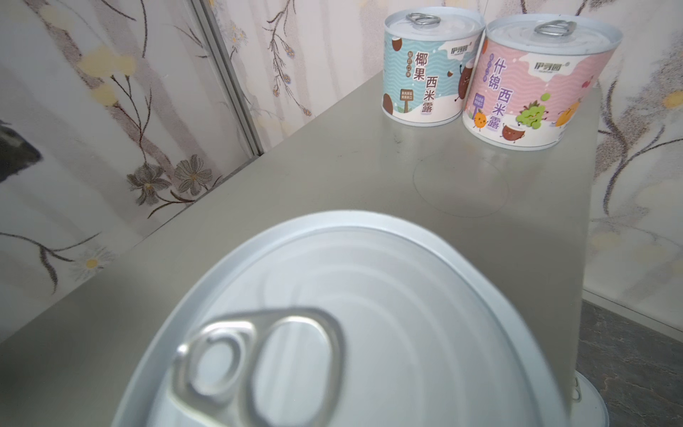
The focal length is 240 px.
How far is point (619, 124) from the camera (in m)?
0.32
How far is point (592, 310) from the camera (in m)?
0.43
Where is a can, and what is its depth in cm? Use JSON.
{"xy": [432, 37], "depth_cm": 16.2}
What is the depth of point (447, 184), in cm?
16.1
